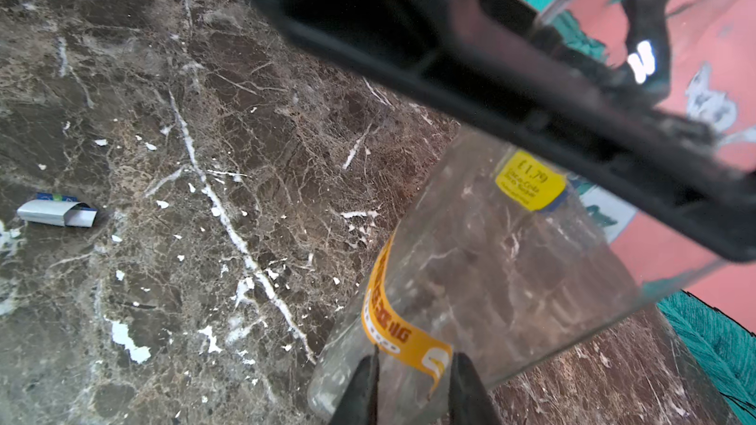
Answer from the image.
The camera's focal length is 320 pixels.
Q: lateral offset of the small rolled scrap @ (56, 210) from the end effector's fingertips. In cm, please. Something like 22 cm to the left.
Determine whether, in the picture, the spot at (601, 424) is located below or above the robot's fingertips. The spot at (601, 424) appears below the robot's fingertips in the picture.
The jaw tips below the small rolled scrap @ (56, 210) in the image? Yes.
